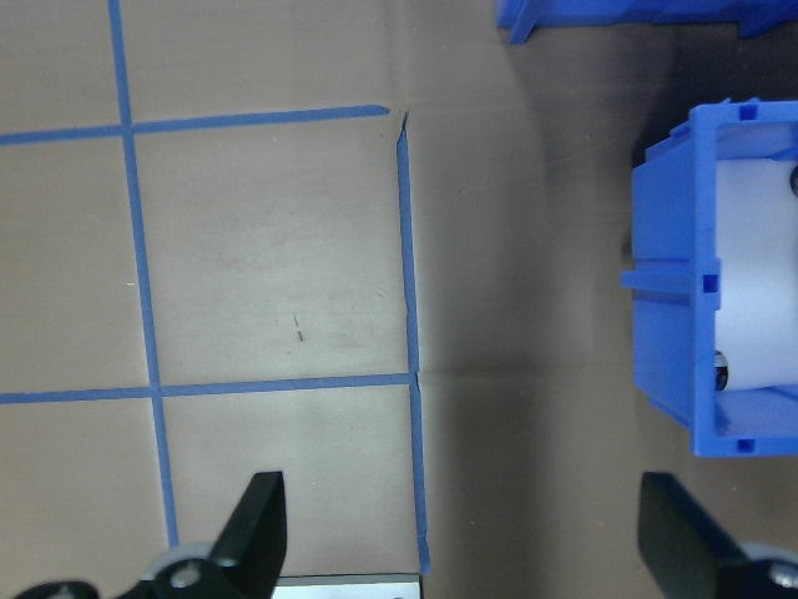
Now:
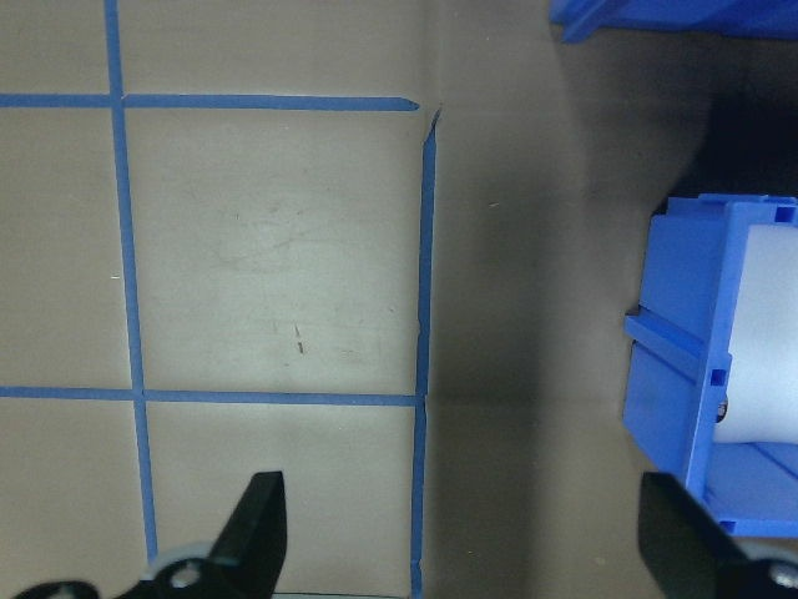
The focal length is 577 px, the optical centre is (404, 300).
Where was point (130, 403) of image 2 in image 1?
[148, 400]
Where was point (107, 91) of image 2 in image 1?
[118, 122]
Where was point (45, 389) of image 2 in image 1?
[72, 393]
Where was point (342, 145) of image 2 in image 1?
[324, 150]
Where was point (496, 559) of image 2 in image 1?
[499, 529]
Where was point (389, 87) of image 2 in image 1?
[362, 96]
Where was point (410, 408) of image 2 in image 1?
[405, 386]
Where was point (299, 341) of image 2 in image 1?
[299, 330]
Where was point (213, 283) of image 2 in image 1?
[218, 283]
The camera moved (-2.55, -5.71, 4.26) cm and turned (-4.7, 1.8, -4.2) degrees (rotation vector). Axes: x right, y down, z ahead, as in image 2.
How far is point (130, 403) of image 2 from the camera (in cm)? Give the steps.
Same point in image 1: (148, 400)
Lens distortion: small
Without the rotation = (148, 400) rotated by (4.7, -1.8, 4.2) degrees = (124, 333)
Parallax in y = 333 - 403 = -70 px
Pixels from centre = 333 - 300 = 33 px
Depth = (focal length × move down - pixels from centre × move ahead) / parallax = (577 × (-5.71) - 33 × 4.26) / (-70) = (-3294.67 - 140.58) / (-70) = -3435.25 / (-70) = 49.1 cm
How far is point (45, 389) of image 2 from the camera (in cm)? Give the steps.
Same point in image 1: (72, 393)
Lens distortion: small
Without the rotation = (72, 393) rotated by (4.7, -1.8, 4.2) degrees = (46, 321)
Parallax in y = 321 - 389 = -68 px
Pixels from centre = 321 - 300 = 21 px
Depth = (focal length × move down - pixels from centre × move ahead) / parallax = (577 × (-5.71) - 21 × 4.26) / (-68) = (-3294.67 - 89.46) / (-68) = -3384.13 / (-68) = 49.8 cm
